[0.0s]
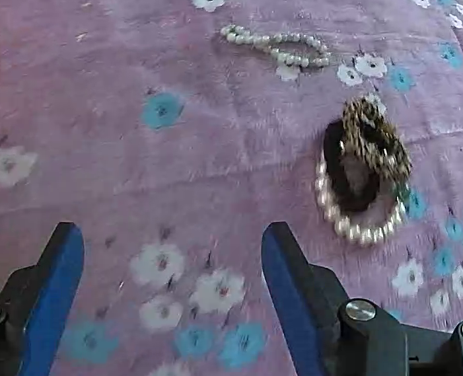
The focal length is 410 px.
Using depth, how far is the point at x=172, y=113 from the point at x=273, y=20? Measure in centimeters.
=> about 10.8 cm
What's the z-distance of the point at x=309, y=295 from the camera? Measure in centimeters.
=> about 9.0 cm
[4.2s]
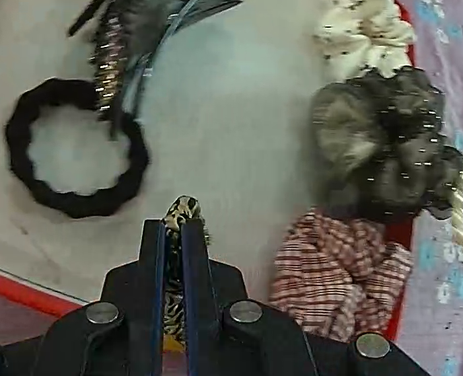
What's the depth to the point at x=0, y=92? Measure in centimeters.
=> about 13.9 cm
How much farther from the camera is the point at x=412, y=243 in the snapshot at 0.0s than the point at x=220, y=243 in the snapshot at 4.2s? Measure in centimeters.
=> 6.5 cm
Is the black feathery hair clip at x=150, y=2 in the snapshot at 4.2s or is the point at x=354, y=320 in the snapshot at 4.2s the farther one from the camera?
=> the point at x=354, y=320 in the snapshot at 4.2s
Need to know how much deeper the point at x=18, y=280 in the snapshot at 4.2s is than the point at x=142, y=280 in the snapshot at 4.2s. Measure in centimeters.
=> about 4.0 cm
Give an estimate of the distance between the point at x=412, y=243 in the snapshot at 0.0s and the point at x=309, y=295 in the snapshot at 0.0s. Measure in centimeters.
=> about 19.1 cm
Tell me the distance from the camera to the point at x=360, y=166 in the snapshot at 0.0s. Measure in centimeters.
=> about 24.6 cm
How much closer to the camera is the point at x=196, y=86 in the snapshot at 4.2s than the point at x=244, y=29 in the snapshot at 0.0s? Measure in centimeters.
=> 6.6 cm
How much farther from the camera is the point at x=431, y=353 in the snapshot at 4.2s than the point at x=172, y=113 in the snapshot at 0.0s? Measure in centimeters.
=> 5.3 cm
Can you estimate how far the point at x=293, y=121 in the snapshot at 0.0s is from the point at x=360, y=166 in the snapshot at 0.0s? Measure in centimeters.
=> about 5.1 cm
